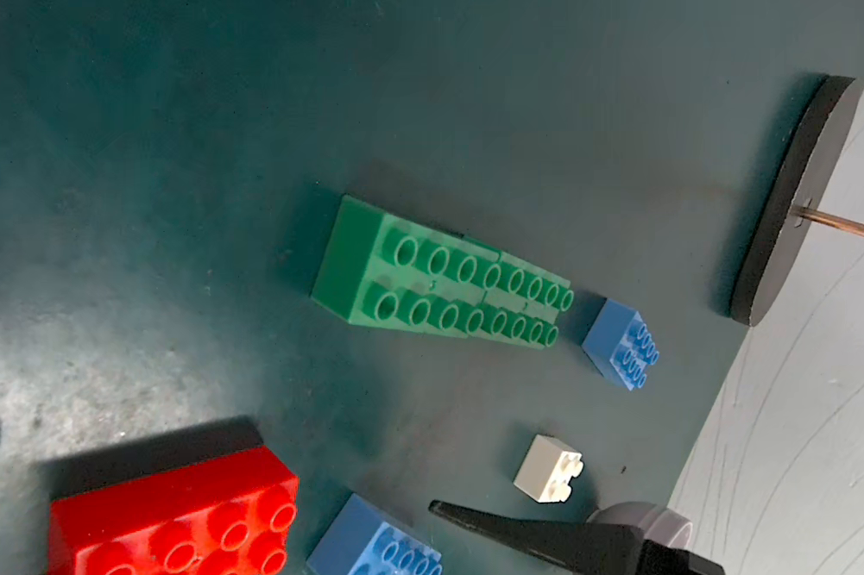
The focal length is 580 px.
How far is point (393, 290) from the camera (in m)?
0.168
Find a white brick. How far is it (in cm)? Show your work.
Pixel: (549, 467)
Edge pixels: (534, 500), (563, 442)
Span in the image = sqrt((563 - 534)^2 + (500 - 442)^2) = 65 px
True span ≈ 3.5 cm
Distance from the camera = focal length * true span / span in the image = 580 * 3.5 / 65 = 31.2 cm
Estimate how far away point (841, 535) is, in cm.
64.1
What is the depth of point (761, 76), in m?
0.378
